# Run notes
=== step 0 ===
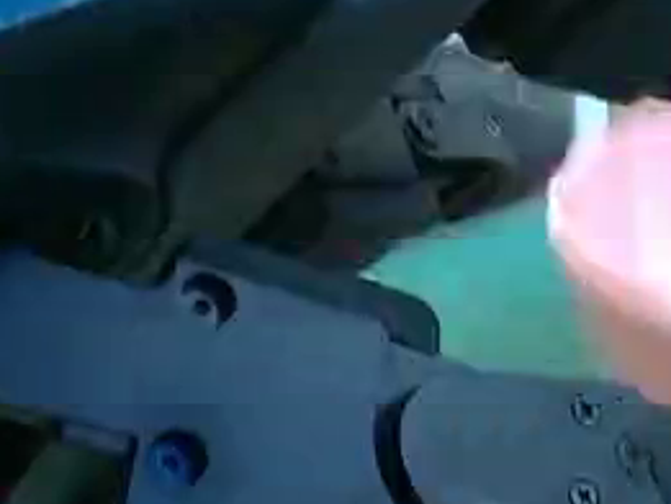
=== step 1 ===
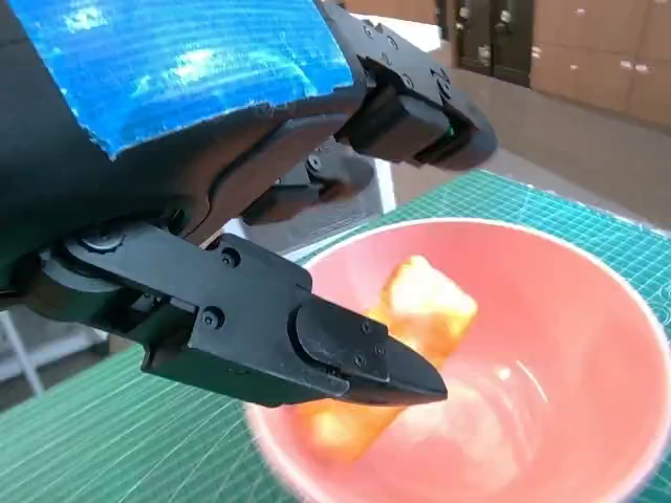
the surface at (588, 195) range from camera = 1494 millimetres
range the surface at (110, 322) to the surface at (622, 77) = 2378 millimetres
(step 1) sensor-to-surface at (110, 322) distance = 71 millimetres
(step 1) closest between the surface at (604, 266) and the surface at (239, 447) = the surface at (604, 266)
